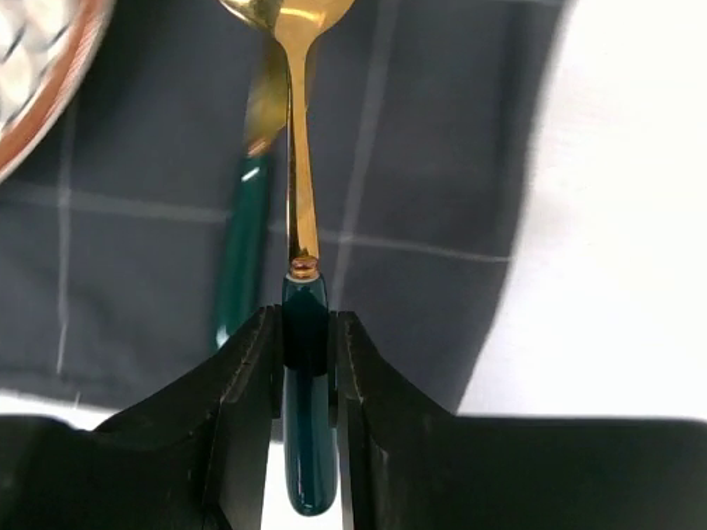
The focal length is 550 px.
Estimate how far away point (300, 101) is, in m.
0.137
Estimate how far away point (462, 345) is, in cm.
21.4
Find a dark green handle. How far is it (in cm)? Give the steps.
Pixel: (310, 449)
Edges: (302, 283), (313, 515)
Size in the image = sqrt((313 - 302)**2 + (515 - 283)**2) = 232 px
Physical size ~ 5.8 cm
Depth = focal length * physical size / size in the image = 550 * 5.8 / 232 = 13.8 cm
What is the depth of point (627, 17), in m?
0.185
